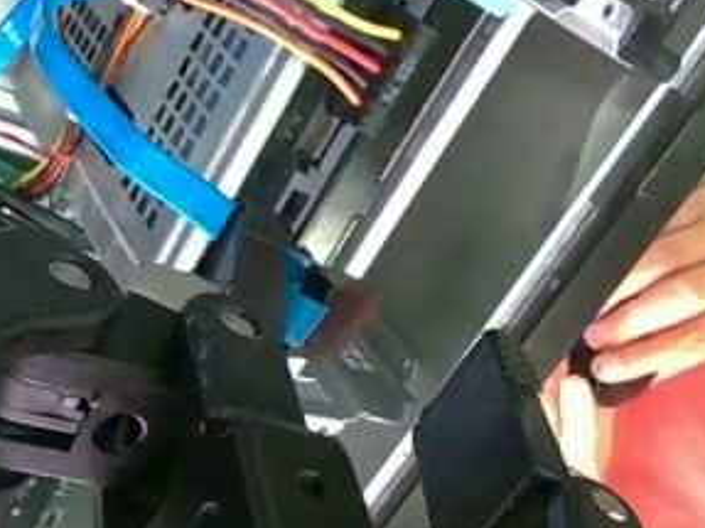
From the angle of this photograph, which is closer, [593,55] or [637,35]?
[637,35]

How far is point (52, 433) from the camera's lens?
11.1cm

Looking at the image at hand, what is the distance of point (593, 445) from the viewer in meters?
0.534

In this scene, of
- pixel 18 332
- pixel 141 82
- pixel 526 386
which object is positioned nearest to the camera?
pixel 18 332

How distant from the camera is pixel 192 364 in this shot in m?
0.110

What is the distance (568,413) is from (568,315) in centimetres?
26.9

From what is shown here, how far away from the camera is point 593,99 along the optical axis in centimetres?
25.8

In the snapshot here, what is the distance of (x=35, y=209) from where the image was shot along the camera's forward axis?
0.918ft

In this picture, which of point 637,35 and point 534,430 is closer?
point 534,430

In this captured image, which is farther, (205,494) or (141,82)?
(141,82)

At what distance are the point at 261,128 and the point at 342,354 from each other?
0.094m

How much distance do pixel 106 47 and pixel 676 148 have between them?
0.151 m

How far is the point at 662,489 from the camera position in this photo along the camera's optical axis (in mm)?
713

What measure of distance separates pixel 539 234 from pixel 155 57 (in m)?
0.108

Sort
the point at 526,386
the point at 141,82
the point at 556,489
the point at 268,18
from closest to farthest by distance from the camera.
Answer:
1. the point at 556,489
2. the point at 526,386
3. the point at 268,18
4. the point at 141,82

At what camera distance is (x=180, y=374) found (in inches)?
4.47

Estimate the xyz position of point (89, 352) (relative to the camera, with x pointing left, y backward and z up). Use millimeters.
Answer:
(31, -111, -10)

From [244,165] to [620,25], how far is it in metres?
0.091

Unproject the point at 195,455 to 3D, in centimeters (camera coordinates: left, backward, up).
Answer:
(1.7, -10.1, -2.0)

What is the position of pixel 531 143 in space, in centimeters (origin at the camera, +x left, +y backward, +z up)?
(-4.8, -26.8, 3.2)

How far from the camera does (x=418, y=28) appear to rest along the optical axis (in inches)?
7.86

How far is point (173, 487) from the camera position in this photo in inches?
4.16

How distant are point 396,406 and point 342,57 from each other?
11.0 cm
